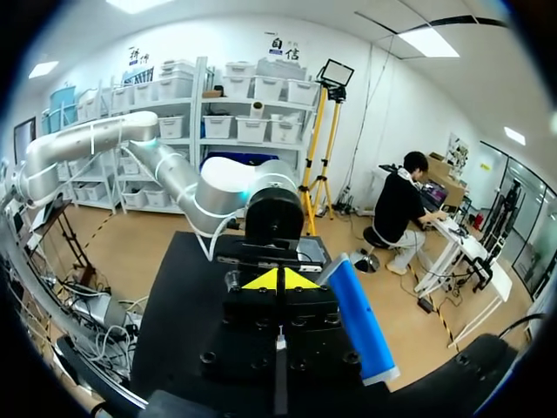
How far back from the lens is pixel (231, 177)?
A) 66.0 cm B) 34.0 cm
B) 34.0 cm
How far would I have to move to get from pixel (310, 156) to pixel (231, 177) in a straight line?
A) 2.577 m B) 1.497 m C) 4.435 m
B) 1.497 m
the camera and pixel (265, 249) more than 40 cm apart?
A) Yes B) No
B) No
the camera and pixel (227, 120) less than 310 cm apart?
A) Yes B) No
A) Yes
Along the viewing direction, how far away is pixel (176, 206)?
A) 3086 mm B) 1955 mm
B) 1955 mm
